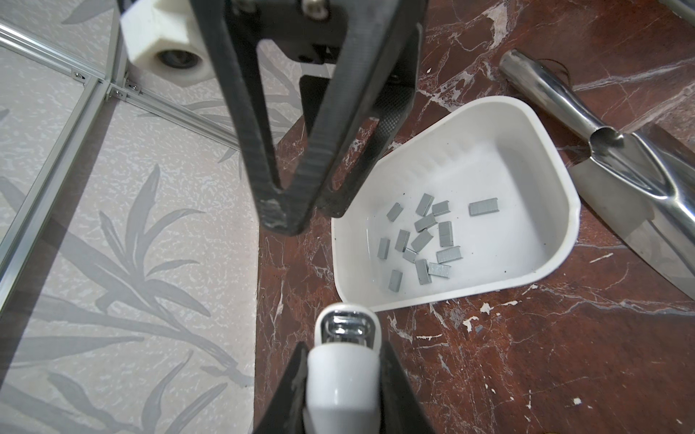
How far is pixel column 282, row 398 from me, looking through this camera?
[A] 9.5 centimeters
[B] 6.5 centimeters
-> B
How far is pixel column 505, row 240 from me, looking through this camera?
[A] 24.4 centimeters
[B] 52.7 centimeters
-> A
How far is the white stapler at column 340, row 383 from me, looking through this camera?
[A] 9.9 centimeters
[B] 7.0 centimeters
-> B
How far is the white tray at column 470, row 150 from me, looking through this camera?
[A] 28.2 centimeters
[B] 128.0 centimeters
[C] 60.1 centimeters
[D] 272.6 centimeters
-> A
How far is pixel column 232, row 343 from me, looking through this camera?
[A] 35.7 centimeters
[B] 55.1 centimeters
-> B
